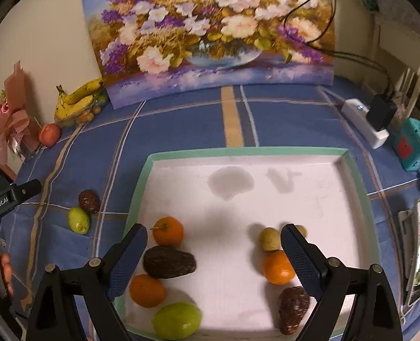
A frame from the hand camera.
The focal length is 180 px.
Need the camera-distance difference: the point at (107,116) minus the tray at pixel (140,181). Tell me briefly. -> About 0.175 m.
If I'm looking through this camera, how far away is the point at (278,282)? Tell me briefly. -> Roughly 0.130 m.
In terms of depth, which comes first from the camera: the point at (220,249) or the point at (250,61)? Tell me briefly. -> the point at (220,249)
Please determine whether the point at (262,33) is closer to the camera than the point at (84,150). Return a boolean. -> true
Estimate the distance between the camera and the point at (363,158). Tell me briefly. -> Depth: 0.209 m.
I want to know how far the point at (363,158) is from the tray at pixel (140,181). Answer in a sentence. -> The distance is about 0.348 m.
